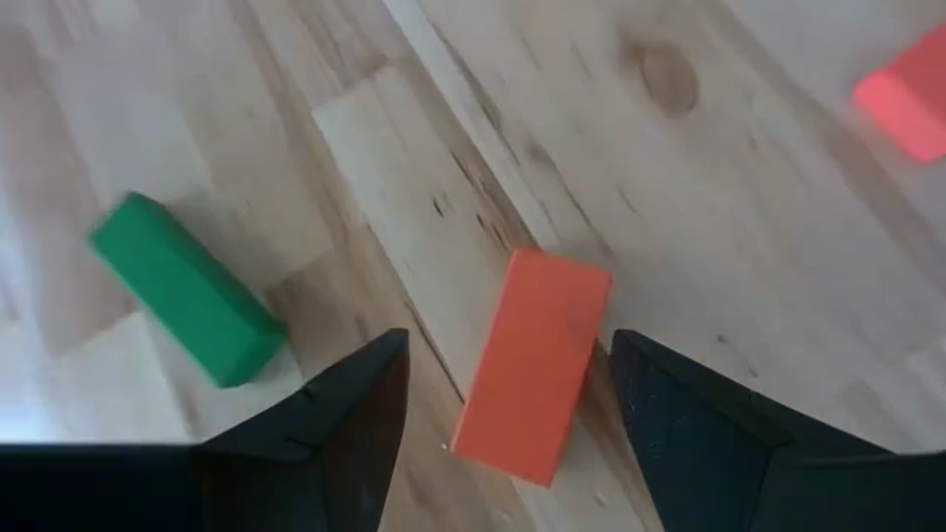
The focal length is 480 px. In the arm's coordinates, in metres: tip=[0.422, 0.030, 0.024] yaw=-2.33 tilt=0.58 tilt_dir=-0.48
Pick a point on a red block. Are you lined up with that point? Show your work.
Red block: pixel (532, 365)
Where the gripper would land: (528, 356)
Error right in the picture ≈ 0.001 m
Error up in the picture ≈ -0.003 m
Picture right, in the arm's axes = (cos(yaw), sin(yaw)) = (cos(-2.33), sin(-2.33)) = (-0.688, -0.725)
Picture up, in the arm's axes = (-sin(yaw), cos(yaw)) = (0.725, -0.688)
Move = error right · picture right + error up · picture up = 0.001 · (-0.688, -0.725) + (-0.003) · (0.725, -0.688) = (-0.003, 0.001) m
Target = tip + move = (0.422, 0.030) + (-0.003, 0.001) = (0.419, 0.031) m
Length of the move = √((-0.003)² + 0.001²) = 0.003 m
Lined up (within 0.02 m)? 0.003 < 0.02, so yes
